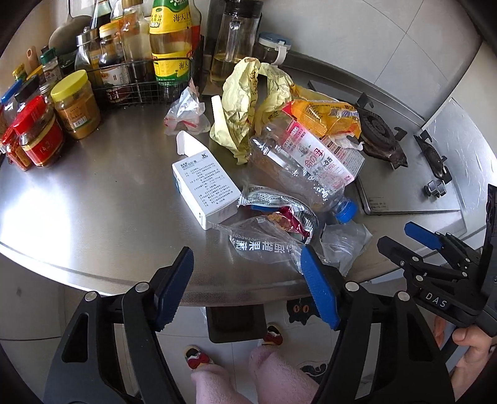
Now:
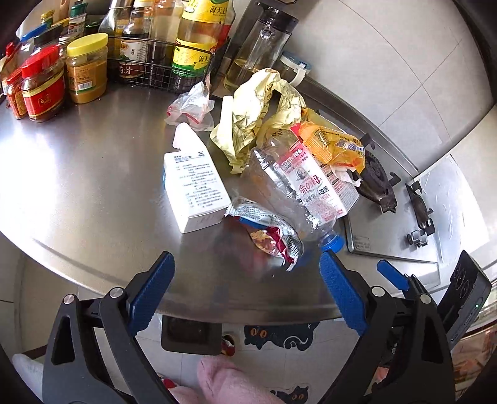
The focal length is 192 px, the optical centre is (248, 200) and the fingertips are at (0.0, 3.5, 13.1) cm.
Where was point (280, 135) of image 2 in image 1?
[276, 116]
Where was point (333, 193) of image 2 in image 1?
[337, 162]
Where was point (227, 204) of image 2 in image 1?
[238, 195]
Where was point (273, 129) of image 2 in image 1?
[268, 113]
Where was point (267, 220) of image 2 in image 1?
[277, 202]
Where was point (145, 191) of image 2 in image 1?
[163, 201]
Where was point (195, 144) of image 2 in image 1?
[197, 148]
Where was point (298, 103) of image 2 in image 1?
[285, 82]
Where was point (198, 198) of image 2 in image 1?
[211, 197]
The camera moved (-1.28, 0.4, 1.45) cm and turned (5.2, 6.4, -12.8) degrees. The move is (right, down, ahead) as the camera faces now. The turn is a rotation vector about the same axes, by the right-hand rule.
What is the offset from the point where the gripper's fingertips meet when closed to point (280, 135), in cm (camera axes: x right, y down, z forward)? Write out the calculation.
Same point in image 1: (276, 116)
Lens distortion: too large to triangulate
Estimated depth ≈ 27.0 cm
Right of the camera ≈ 4.6 cm
Down from the camera ≈ -9.6 cm
From the fingertips = (right, down, depth) - fingertips = (4.6, -9.6, 27.0) - (0.0, 3.5, 13.1) = (4.6, -13.1, 13.9) cm
Would the fingertips close on that exact spot? no
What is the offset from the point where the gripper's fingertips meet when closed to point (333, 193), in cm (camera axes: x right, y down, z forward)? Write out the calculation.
Same point in image 1: (337, 162)
Lens distortion: too large to triangulate
Estimated depth ≈ 22.5 cm
Right of the camera ≈ 10.6 cm
Down from the camera ≈ -0.9 cm
From the fingertips = (right, down, depth) - fingertips = (10.6, -0.9, 22.5) - (0.0, 3.5, 13.1) = (10.6, -4.4, 9.4) cm
Would the fingertips close on that exact spot? no
